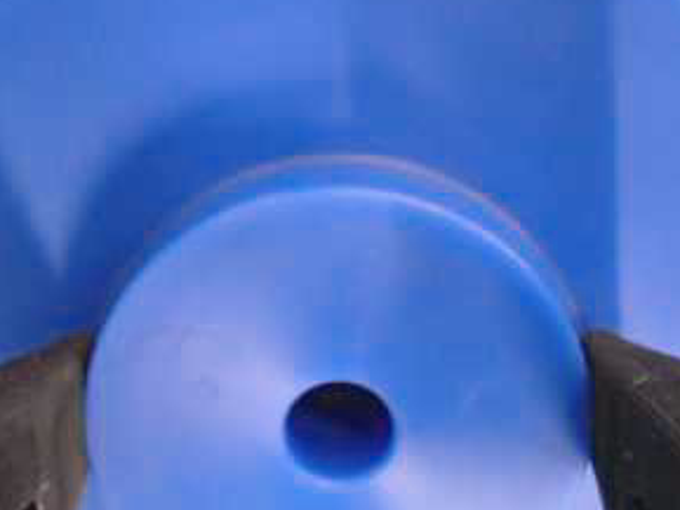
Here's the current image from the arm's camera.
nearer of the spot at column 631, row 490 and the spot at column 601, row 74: spot at column 631, row 490
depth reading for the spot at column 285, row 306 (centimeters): 16.3
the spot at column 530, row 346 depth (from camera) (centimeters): 16.4
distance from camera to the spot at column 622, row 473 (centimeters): 14.7
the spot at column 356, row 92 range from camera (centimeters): 16.8
